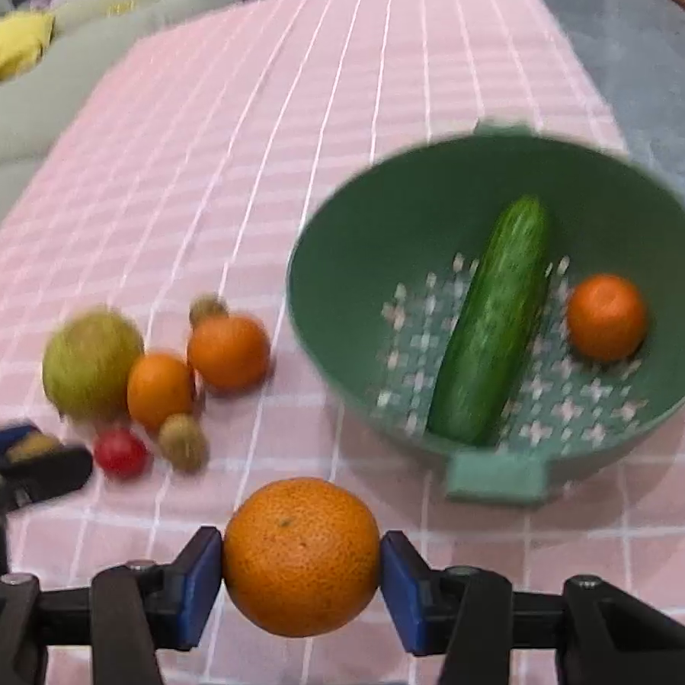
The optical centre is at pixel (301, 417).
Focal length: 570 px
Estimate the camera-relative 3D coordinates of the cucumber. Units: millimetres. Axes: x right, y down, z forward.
(92, -41, 254)

